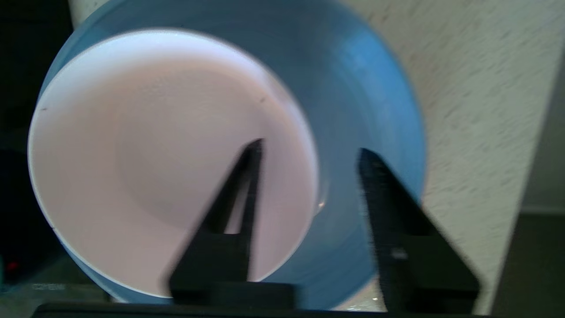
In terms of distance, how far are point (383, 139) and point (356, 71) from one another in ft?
0.148

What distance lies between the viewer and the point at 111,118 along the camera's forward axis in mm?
159

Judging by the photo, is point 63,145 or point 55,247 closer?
point 63,145

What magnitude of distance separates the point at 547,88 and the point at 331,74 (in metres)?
0.142

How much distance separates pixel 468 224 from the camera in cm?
20.5

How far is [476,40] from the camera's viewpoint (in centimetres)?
17.4

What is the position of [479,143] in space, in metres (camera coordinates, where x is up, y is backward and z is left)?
(0.013, -0.190, -0.131)

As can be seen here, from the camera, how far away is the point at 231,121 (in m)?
0.166

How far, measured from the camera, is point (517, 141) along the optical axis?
0.192m

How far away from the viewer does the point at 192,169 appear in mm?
172

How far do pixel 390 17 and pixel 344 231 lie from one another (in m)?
0.138

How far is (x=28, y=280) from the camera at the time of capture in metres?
0.197

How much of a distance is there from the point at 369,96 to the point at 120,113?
0.480 feet

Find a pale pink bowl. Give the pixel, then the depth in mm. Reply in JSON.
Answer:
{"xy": [167, 155], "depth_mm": 170}

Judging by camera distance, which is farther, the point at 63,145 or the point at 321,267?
the point at 321,267

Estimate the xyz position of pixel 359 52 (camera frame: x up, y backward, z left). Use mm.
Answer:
(66, -170, -45)

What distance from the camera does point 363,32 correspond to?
0.166 meters

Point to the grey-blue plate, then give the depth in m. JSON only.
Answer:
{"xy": [370, 101], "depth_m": 0.178}
